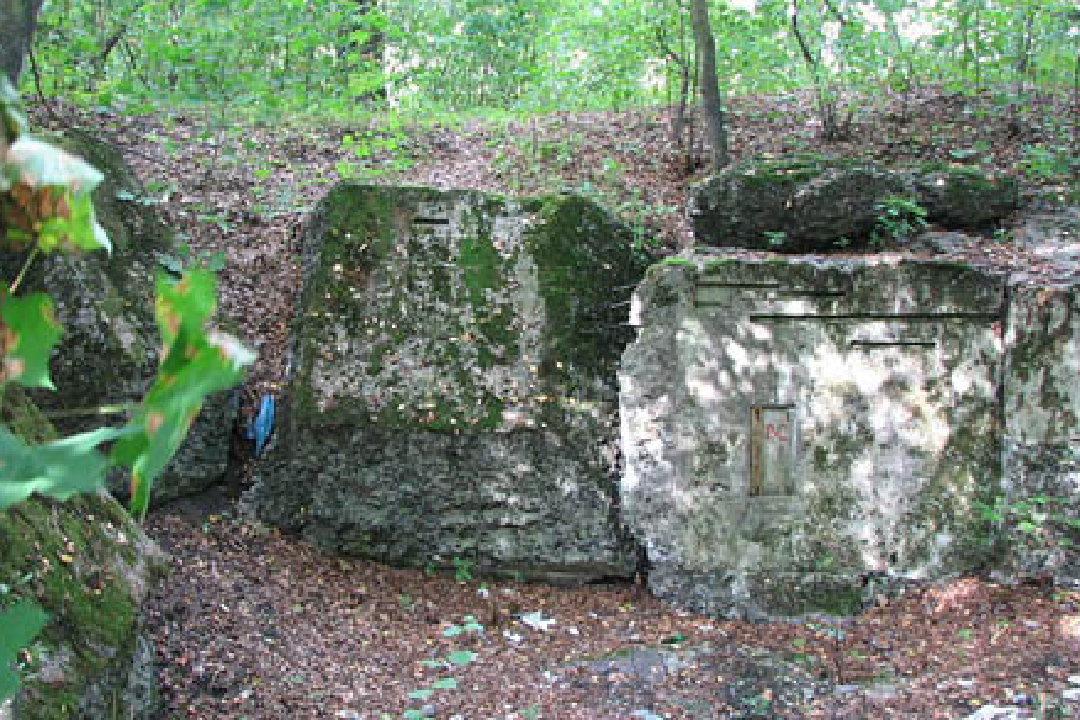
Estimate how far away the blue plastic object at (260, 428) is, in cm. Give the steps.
Edge pixels: (274, 396), (253, 448)
Physical size ≈ 35.6 cm
Size in the image = √((274 - 253)² + (448 - 396)²) = 56 px
Focal length ≈ 910 px
Distance from the camera = focal length × physical size / size in the image = 910 × 35.6 / 56 = 578.5 cm
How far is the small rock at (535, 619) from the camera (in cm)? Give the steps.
Edge pixels: (522, 613), (553, 628)
Physical size ≈ 19.7 cm
Size in the image = √((553 - 522)² + (628 - 613)²) = 34 px
Distance from the camera = focal length × physical size / size in the image = 910 × 19.7 / 34 = 527.3 cm
